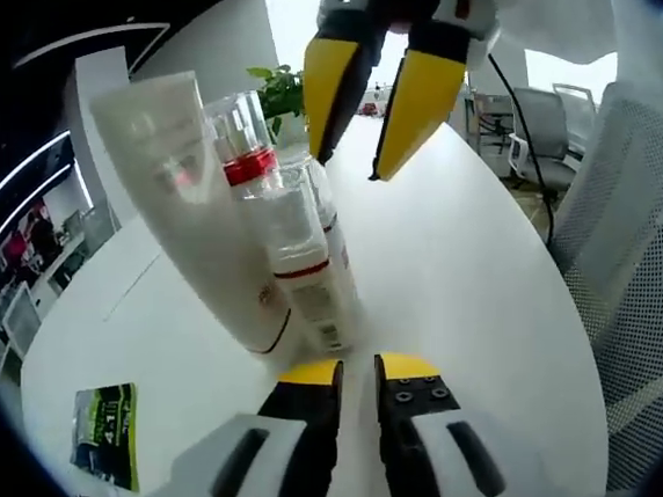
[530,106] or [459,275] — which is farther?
[530,106]

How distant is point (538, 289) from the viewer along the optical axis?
5.67 inches

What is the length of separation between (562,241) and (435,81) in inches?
8.92

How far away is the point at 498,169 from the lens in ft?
5.401

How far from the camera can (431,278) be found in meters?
0.191

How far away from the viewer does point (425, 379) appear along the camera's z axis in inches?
2.86

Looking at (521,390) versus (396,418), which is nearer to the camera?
(396,418)

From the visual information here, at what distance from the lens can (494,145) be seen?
5.183 feet

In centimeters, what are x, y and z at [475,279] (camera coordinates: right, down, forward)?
(11.7, 2.6, 17.5)

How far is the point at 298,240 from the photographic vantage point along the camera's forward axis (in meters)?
0.101

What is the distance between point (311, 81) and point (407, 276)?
16.9 cm

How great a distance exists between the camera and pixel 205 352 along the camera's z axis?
180 mm

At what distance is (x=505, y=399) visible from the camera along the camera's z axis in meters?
0.095

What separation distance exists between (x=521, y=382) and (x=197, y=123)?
225 mm

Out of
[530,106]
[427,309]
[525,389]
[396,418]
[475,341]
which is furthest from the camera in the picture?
[530,106]

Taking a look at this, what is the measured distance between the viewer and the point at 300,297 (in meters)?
0.115

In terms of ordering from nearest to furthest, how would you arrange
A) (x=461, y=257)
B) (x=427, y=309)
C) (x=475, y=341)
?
(x=475, y=341) < (x=427, y=309) < (x=461, y=257)

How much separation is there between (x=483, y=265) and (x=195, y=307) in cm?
28.8

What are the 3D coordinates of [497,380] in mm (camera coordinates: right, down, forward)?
(99, 82, 107)

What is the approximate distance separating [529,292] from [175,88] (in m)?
0.261

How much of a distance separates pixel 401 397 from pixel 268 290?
0.090 m

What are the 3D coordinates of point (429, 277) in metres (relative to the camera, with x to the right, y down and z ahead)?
(0.081, 0.025, 0.192)

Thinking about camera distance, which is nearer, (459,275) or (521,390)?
(521,390)
